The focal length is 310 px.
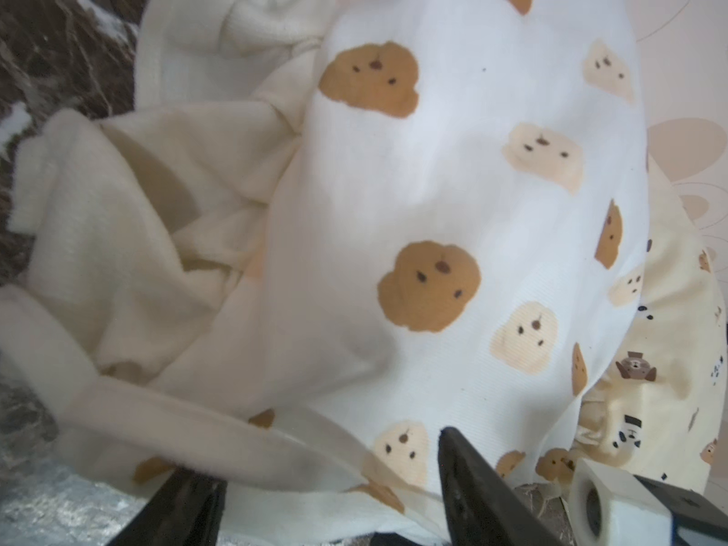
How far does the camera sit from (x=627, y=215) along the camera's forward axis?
0.628 feet

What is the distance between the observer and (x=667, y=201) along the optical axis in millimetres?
397

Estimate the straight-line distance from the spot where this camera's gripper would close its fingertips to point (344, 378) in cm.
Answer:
2.2

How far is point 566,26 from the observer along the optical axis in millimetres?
154

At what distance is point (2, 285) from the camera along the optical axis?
0.099 meters

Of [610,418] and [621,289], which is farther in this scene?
[610,418]

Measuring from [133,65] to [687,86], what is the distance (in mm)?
619

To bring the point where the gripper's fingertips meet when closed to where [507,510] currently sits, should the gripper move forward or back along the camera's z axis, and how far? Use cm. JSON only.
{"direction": "back", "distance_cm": 2.7}

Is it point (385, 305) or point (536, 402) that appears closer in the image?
point (385, 305)

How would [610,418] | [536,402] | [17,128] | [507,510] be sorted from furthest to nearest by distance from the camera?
1. [610,418]
2. [536,402]
3. [17,128]
4. [507,510]

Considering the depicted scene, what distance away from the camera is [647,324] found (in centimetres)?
33.3

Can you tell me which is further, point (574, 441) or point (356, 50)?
point (574, 441)

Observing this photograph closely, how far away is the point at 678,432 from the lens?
0.317m

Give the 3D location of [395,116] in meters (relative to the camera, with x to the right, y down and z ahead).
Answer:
(0.011, -0.054, 0.113)

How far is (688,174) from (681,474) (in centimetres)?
41.6

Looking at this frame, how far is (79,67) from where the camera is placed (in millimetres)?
116

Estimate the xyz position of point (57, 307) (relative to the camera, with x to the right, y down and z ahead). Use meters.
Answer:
(-0.094, 0.010, 0.084)

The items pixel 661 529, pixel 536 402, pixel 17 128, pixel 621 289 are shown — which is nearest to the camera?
pixel 17 128

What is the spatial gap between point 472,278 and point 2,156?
185 millimetres

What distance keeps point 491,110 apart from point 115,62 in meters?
0.164

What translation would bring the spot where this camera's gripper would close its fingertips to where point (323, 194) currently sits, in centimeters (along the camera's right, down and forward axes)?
(-0.4, -7.6, 1.2)

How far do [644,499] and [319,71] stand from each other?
20.4 centimetres

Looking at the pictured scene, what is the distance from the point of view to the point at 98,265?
0.088 m

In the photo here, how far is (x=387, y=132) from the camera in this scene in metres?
0.113

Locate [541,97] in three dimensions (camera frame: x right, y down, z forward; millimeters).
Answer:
(77, -72, 143)

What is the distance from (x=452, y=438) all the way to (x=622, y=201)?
6.65 inches

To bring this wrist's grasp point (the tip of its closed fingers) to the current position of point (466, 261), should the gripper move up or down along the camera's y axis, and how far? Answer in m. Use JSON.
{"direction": "up", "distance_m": 0.054}
